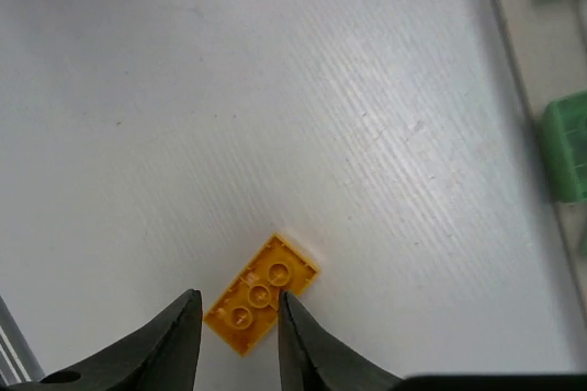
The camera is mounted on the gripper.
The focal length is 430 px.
(1) Choose right or left: where is the orange brick @ (243, 314) relative to the small green brick @ (575, 121) in the photo?
A. right
B. left
Solution: B.
(2) The direction from the small green brick @ (575, 121) to the orange brick @ (243, 314) in the image: down or up?
A. up
B. down
Solution: B.
